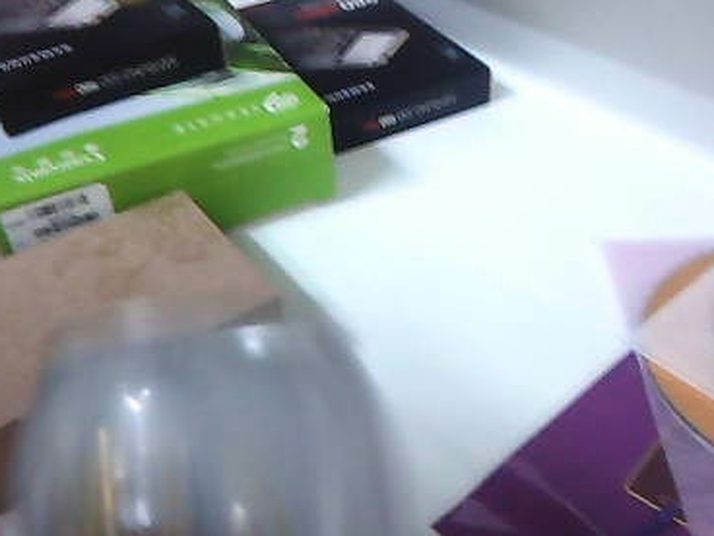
I want to know how far the surface at <612, 232> is from the camera. [mm] Format: JSON

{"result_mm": 367}

Find the real distance, not the image one, between the surface at <216, 268> and the surface at <101, 278>. [mm] Format: JSON

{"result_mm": 41}

From the camera's point of view, which is nearer: the surface at <451, 228> or the surface at <101, 278>? Format: JSON

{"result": "surface at <101, 278>"}

Distance from the surface at <451, 228> to the surface at <649, 8>? [mm] Format: JSON

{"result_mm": 134}

Please estimate how far the surface at <588, 482> lies from the surface at <612, 232>. [mm] Format: JSON

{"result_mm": 126}

quick q: the surface at <216, 268> under 700 mm from the cam? Format: JSON

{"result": true}

Give the depth of the surface at <588, 482> relative to the camera. [mm] Format: JSON

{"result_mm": 278}

